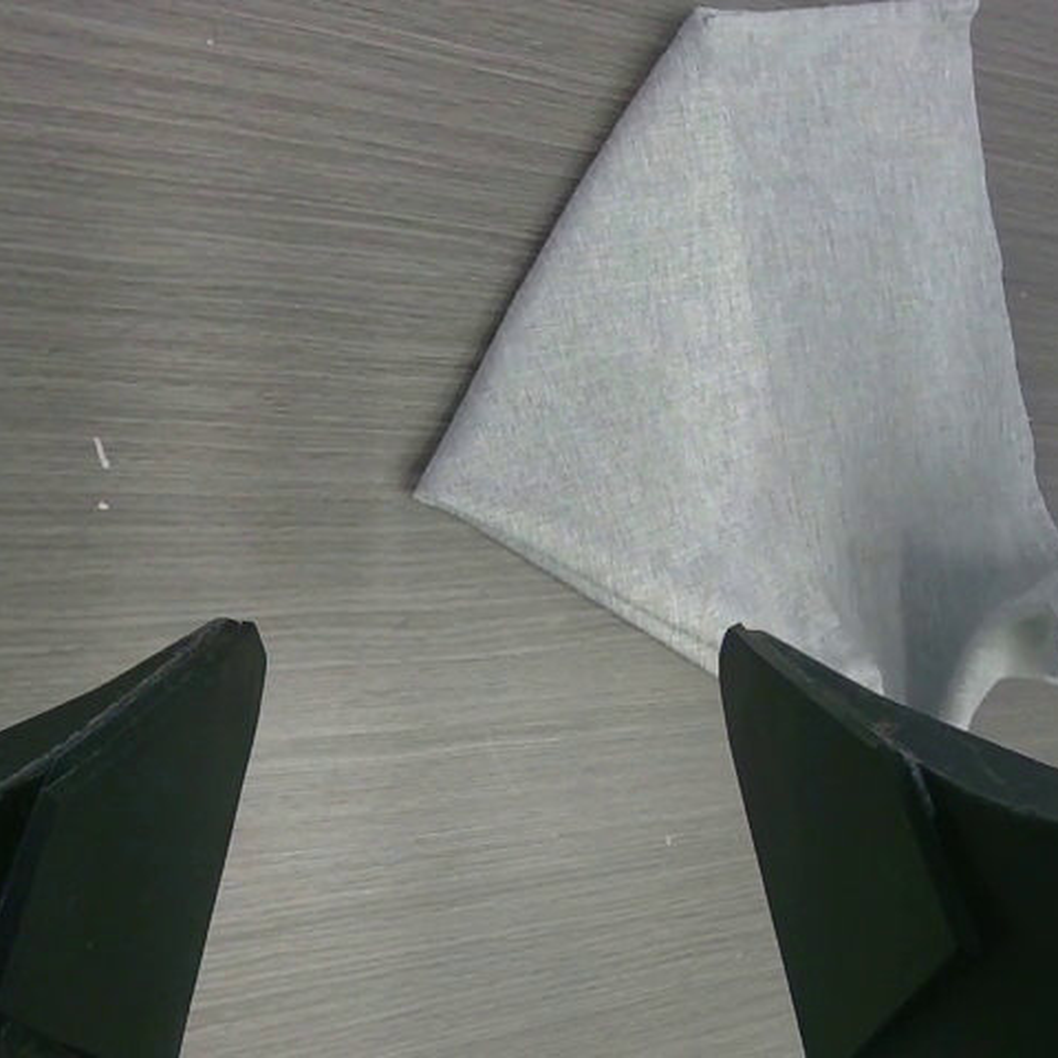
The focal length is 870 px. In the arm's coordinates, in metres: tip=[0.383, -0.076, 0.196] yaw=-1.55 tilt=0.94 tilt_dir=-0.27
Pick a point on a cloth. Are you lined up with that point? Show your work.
Cloth: at (743, 413)
Going straight down, the gripper lands at: (316, 586)
Error right in the picture ≈ 0.185 m
Error up in the picture ≈ 0.072 m
Picture right, in the arm's axes = (cos(yaw), sin(yaw)) = (cos(-1.55), sin(-1.55)) = (0.021, -1.000)
Picture up, in the arm's axes = (-sin(yaw), cos(yaw)) = (1.000, 0.021)
Move = error right · picture right + error up · picture up = 0.185 · (0.021, -1.000) + 0.072 · (1.000, 0.021) = (0.076, -0.183) m
Target = tip + move = (0.383, -0.076) + (0.076, -0.183) = (0.459, -0.259) m
Distance to move = √(0.076² + (-0.183)²) = 0.198 m
Lined up (within 0.02 m)? 0.198 ≥ 0.02, so no
